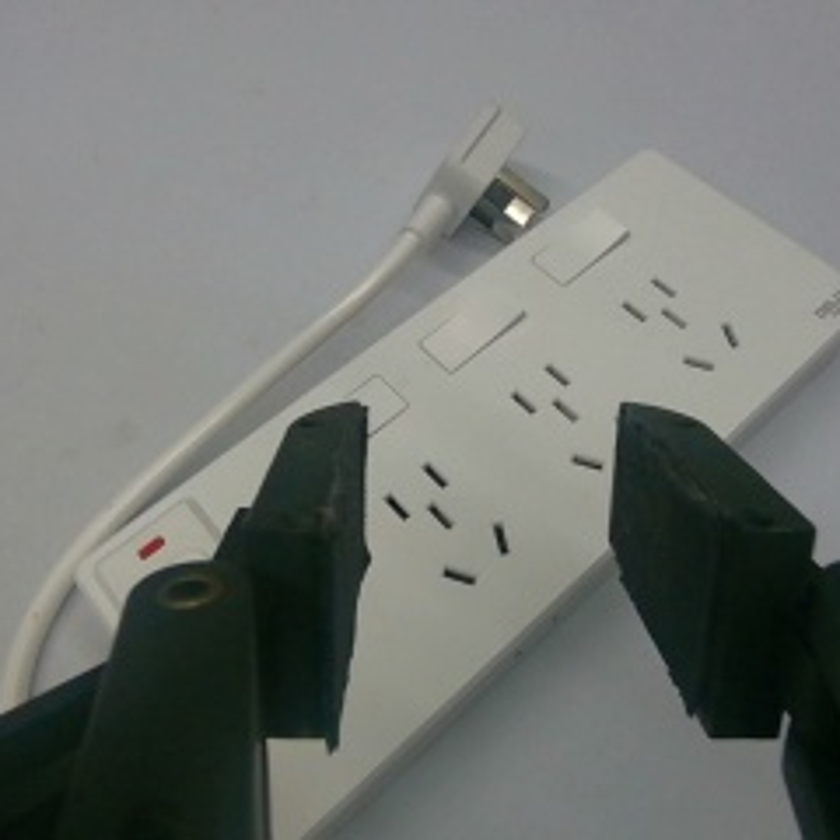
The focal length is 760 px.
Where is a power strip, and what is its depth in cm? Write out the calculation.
Position in the image: (652, 306)
Endpoints: (372, 348), (589, 586)
Apparent size = sqrt((589 - 372)**2 + (586 - 348)**2) = 322 px
Physical size ~ 8.6 cm
Distance = focal length * physical size / apparent size = 760 * 8.6 / 322 = 20.3 cm
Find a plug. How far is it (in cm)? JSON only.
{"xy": [477, 190], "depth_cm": 23.6}
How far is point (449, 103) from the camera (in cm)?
29.8
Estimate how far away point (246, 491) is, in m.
0.193
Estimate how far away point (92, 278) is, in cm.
26.2
